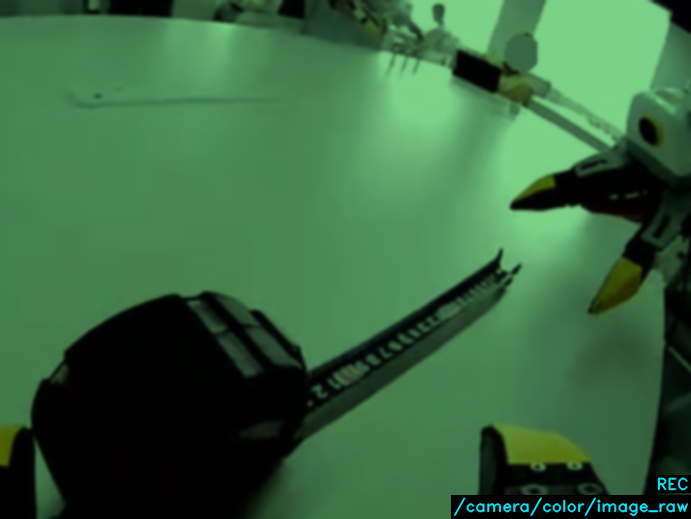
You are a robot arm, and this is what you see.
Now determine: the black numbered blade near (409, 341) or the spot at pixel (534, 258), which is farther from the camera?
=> the spot at pixel (534, 258)
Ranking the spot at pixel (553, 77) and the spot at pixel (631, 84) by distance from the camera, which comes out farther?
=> the spot at pixel (553, 77)
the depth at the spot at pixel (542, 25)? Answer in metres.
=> 4.38 meters
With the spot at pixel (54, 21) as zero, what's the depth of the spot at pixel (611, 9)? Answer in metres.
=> 3.10 meters
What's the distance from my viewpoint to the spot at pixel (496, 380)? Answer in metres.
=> 0.27 meters
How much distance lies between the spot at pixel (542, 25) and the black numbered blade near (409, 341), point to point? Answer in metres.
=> 5.54 meters
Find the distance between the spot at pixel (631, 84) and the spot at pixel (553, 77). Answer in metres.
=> 1.01 meters
